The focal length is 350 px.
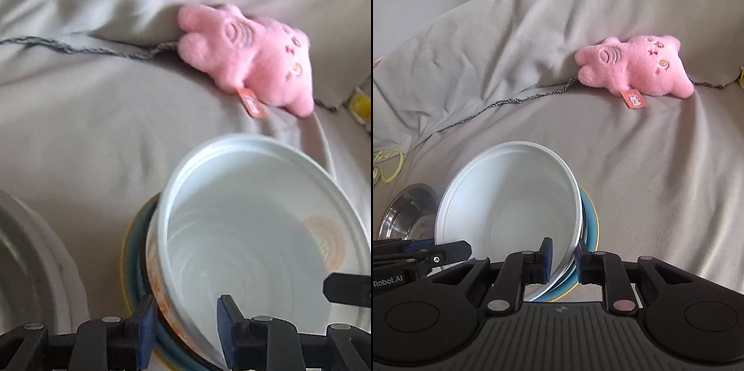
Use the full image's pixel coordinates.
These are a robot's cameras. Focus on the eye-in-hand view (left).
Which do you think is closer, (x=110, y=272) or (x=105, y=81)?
(x=110, y=272)

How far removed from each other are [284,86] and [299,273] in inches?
14.27

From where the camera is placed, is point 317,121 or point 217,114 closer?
point 217,114

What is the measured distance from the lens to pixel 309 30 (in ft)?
1.917

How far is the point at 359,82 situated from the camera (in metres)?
0.721

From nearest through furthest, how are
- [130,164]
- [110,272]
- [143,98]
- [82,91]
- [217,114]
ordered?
[110,272] → [130,164] → [82,91] → [143,98] → [217,114]

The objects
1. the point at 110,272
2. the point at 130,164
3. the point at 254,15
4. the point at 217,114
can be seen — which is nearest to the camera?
the point at 110,272

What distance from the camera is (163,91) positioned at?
1.422 ft

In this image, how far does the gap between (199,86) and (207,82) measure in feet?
0.087

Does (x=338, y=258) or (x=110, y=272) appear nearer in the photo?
(x=338, y=258)

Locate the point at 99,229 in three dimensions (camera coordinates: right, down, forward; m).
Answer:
(-0.070, 0.035, 0.277)

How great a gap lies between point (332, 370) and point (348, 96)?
2.543ft

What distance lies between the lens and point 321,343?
3.40 inches

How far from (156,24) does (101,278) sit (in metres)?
0.371

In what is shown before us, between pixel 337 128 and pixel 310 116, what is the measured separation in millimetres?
90

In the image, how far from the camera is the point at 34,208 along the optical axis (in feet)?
0.864

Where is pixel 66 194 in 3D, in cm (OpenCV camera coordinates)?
(-10.0, 0.6, 28.4)

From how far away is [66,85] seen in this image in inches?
14.43

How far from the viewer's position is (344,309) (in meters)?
0.188

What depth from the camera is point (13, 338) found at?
8.1 centimetres

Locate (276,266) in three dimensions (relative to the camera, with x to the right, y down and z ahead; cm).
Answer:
(6.0, 5.2, 22.3)

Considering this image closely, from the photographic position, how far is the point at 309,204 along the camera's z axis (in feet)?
0.710

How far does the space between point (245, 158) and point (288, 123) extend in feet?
1.136
